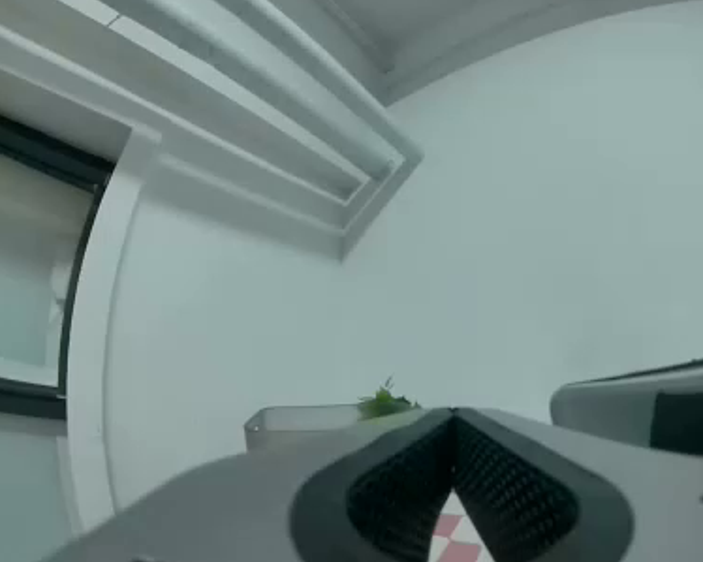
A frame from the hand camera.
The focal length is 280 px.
Operator: Is pixel column 326, row 318 further back in the scene than pixel column 296, row 378? Yes or no?
Robot: Yes.
Operator: Distance from pixel column 296, row 378 to pixel column 463, row 93? Measure in centimetres. Use a full sentence.
Robot: Between pixel column 463, row 93 and pixel column 296, row 378, the distance is 165 cm.
Operator: Compared with pixel column 254, row 352, is pixel column 314, row 292 closer to the camera? Yes or no?
Robot: No.
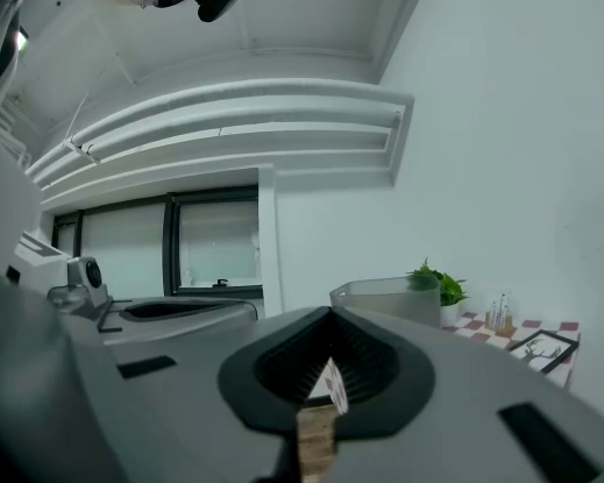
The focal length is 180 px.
Operator: Distance from pixel column 222, row 106 to pixel column 355, row 219? Measure in centimetres. Use a full sentence.
Robot: Between pixel column 355, row 219 and pixel column 222, row 106, the distance is 121 cm.
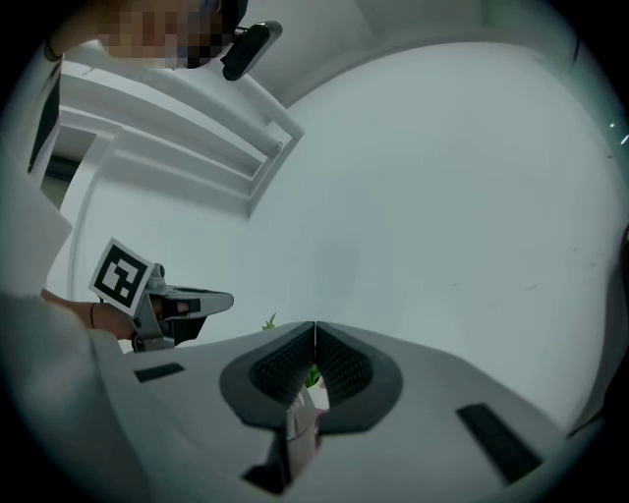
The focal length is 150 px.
Operator: Distance from pixel column 263, row 142 to pixel column 335, row 267? Measure in centimetres. Use a full sentence.
Robot: Between pixel column 335, row 267 and pixel column 263, row 142, the distance is 94 cm.
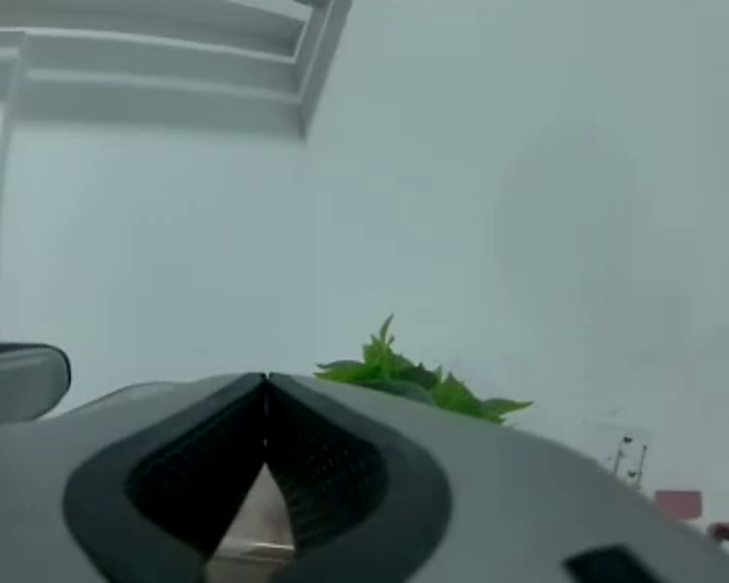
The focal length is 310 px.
Operator: Distance from pixel column 7, row 207 to pixel column 234, row 292? Measure in centimetres. Use a full sentence.
Robot: Between pixel column 234, row 292 and pixel column 7, row 207, the distance is 61 cm.
